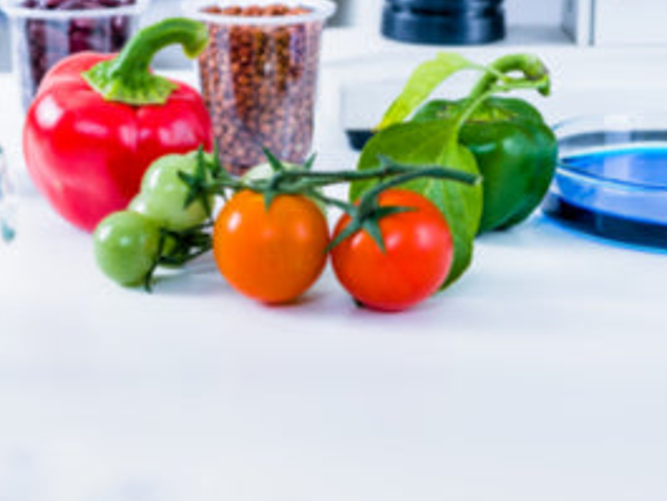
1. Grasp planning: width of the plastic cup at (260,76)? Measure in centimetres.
4.9 centimetres.
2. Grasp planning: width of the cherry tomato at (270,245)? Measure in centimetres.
3.0 centimetres.
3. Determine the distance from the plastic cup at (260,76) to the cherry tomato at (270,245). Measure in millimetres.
106 millimetres.
